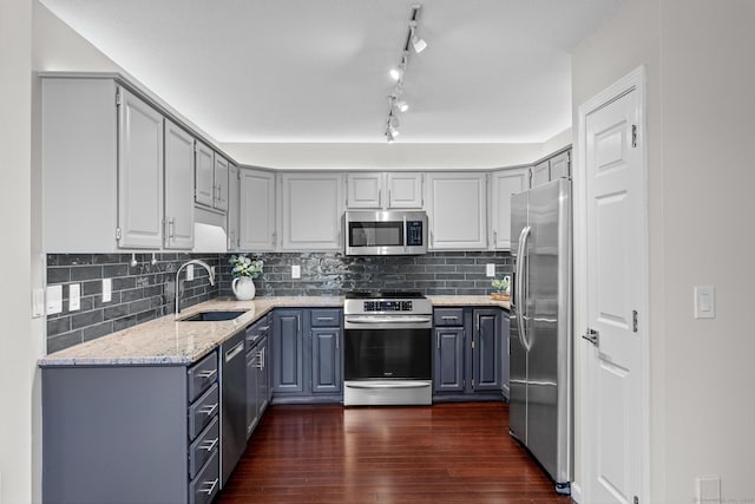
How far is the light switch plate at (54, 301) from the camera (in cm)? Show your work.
Endpoints: (54, 285), (53, 314)
True size ≈ 13.9 cm
Apparent size = √((54 − 53)² + (314 − 285)²) = 29 px
Focal length ≈ 450 px
Depth = focal length × true size ÷ apparent size = 450 × 13.9 ÷ 29 = 215.7 cm
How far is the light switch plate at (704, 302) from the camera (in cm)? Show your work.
Endpoints: (704, 285), (704, 318)
True size ≈ 13.3 cm
Apparent size = 318 − 285 = 33 px
Depth = focal length × true size ÷ apparent size = 450 × 13.3 ÷ 33 = 181.4 cm
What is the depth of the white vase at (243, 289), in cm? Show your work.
Endpoints: (243, 275), (243, 300)
True size ≈ 24.7 cm
Apparent size = 300 − 275 = 25 px
Depth = focal length × true size ÷ apparent size = 450 × 24.7 ÷ 25 = 444.6 cm
